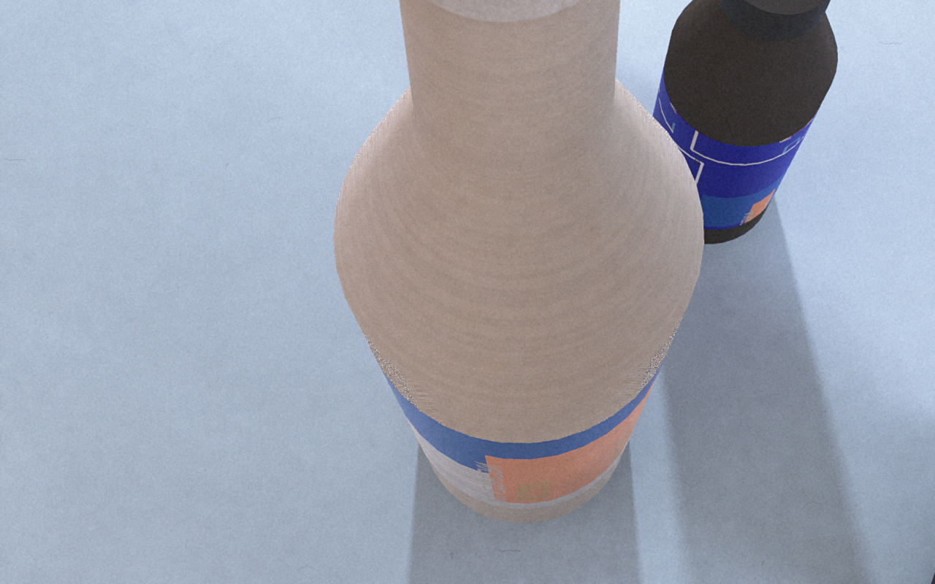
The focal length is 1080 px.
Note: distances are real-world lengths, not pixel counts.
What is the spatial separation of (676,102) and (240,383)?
0.191 metres

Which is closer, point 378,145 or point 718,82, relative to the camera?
point 378,145

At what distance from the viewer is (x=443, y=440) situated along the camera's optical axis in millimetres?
267

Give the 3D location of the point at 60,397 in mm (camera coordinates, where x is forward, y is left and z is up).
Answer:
(409, 155, -40)

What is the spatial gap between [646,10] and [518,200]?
0.307 metres

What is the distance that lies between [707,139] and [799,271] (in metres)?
0.095

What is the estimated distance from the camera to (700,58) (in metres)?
0.318

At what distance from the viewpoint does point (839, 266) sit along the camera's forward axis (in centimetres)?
40.9

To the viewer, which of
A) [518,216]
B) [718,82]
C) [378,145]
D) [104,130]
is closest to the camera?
[518,216]

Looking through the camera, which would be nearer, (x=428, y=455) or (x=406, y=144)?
(x=406, y=144)

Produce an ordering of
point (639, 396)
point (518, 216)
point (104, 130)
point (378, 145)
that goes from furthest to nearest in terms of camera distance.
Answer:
1. point (104, 130)
2. point (639, 396)
3. point (378, 145)
4. point (518, 216)

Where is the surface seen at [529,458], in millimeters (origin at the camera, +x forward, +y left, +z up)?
(261, -15, -40)

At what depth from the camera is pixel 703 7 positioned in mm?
317

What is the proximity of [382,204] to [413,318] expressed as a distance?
2.3 cm

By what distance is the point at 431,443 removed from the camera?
290 millimetres

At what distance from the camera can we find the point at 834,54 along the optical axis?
32.4 cm

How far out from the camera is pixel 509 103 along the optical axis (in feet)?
0.465

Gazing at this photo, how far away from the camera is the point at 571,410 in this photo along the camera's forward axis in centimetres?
21.8

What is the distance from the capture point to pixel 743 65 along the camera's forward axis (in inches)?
12.16

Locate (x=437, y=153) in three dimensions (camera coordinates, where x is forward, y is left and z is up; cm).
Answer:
(16.5, 0.5, 2.1)

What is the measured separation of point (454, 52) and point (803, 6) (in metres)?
0.184

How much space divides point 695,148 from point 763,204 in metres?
0.058

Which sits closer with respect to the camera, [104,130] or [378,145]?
[378,145]
